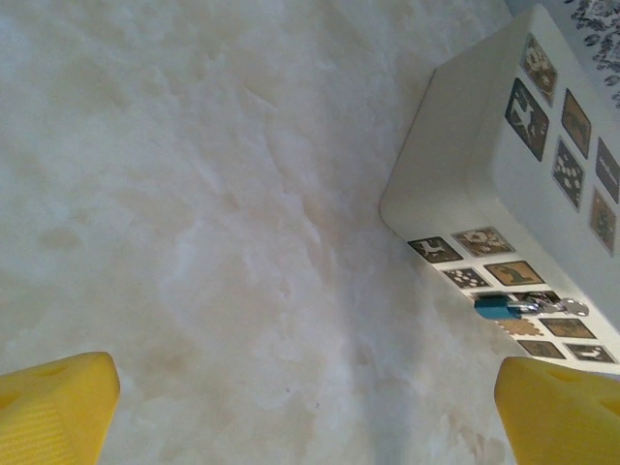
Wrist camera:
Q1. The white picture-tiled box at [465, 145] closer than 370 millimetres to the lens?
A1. Yes.

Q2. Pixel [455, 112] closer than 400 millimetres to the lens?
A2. Yes.

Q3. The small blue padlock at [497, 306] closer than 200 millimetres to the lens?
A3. No.

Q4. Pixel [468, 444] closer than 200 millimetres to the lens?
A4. No.

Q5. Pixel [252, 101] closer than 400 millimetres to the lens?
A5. Yes.

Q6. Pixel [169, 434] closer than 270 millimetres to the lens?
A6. Yes.

